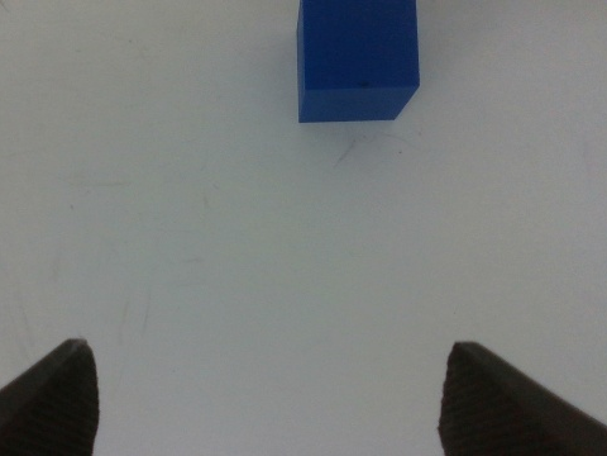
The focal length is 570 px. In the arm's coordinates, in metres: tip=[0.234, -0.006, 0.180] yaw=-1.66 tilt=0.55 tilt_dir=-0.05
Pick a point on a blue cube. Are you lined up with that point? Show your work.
Blue cube: pixel (359, 57)
Spot straight below the gripper: (259, 361)
Error right in the picture ≈ 0.044 m
Error up in the picture ≈ 0.130 m
Picture right, in the arm's axes = (cos(yaw), sin(yaw)) = (cos(-1.66), sin(-1.66)) = (-0.089, -0.996)
Picture up, in the arm's axes = (-sin(yaw), cos(yaw)) = (0.996, -0.089)
Move = error right × picture right + error up × picture up = 0.044 × (-0.089, -0.996) + 0.130 × (0.996, -0.089) = (0.126, -0.055) m
Goal = tip + move = (0.234, -0.006) + (0.126, -0.055) = (0.360, -0.061) m
Distance to move = √(0.126² + (-0.055)²) = 0.137 m
Lined up (within 0.02 m)? 0.137 ≥ 0.02, so no
